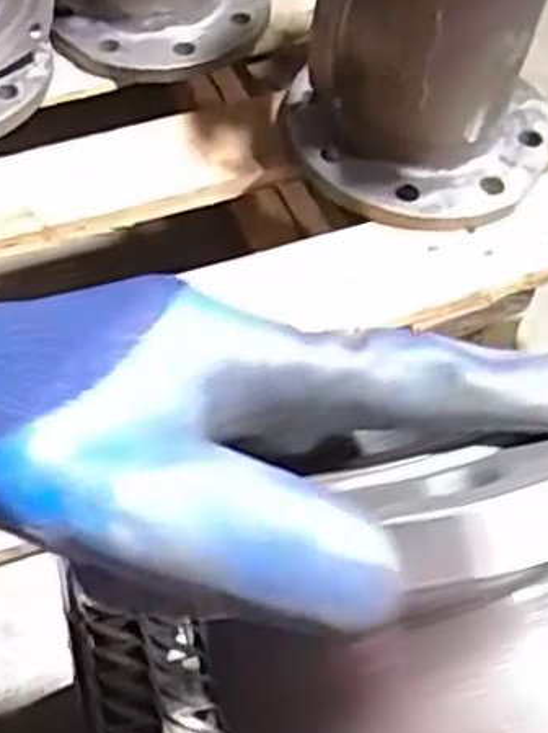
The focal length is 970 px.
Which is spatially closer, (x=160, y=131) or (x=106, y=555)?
(x=106, y=555)

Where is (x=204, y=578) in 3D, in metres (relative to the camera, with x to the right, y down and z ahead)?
(-0.014, 0.042, 0.197)

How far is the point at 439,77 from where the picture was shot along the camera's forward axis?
63.1 centimetres

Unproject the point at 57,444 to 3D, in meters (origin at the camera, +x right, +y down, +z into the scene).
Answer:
(-0.045, 0.016, 0.199)

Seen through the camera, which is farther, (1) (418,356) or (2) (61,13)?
(2) (61,13)

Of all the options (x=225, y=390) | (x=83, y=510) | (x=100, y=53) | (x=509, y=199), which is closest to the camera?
(x=83, y=510)

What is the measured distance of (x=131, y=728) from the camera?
0.46 meters

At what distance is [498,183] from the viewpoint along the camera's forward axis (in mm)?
686

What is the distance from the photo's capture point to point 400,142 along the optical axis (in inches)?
26.61

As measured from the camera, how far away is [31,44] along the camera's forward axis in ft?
2.33

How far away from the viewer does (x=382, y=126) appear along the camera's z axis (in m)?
0.68

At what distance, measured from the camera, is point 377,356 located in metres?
0.24

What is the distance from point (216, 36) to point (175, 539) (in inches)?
25.42

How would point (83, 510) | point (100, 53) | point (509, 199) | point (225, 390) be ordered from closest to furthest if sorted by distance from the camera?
point (83, 510), point (225, 390), point (509, 199), point (100, 53)

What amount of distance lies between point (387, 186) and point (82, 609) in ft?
1.19

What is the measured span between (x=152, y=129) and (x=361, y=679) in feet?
1.77

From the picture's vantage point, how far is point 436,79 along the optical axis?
0.63 m

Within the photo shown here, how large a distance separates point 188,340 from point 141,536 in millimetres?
50

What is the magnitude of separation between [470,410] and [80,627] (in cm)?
29.4

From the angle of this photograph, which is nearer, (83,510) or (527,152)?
(83,510)

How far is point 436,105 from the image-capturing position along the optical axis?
2.124 feet

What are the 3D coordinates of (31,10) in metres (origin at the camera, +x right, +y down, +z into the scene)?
(-0.179, -0.263, 0.689)

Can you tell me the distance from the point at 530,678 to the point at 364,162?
0.47 m
